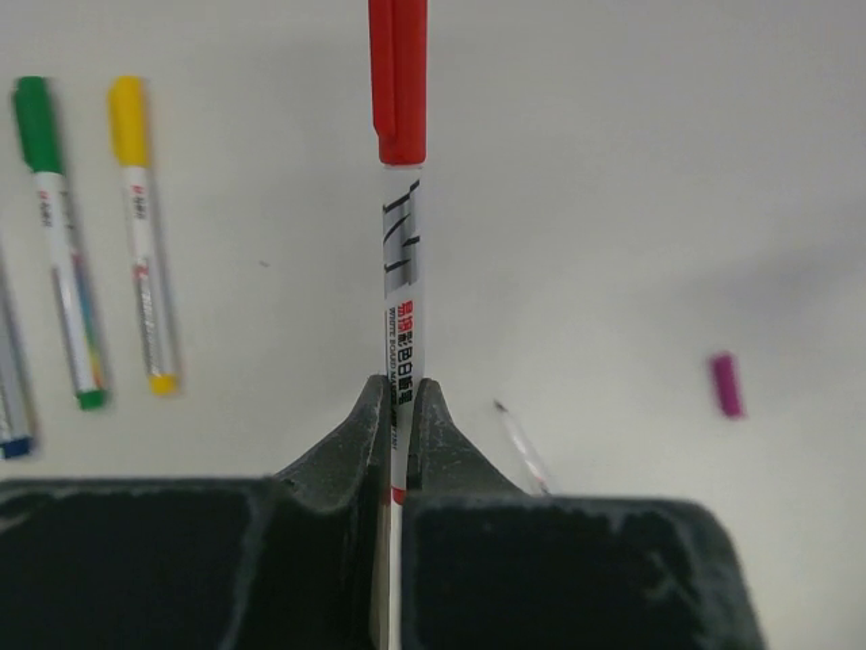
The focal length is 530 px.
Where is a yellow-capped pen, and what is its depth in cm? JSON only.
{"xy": [142, 230], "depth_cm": 23.0}
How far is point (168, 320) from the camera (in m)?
0.232
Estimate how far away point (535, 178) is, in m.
0.313
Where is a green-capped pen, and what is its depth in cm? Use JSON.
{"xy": [53, 230], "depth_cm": 21.6}
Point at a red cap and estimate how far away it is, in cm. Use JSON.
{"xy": [397, 81], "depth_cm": 10.7}
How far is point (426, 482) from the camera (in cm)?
7.8
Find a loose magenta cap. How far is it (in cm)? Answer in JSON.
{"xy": [728, 383], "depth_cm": 34.0}
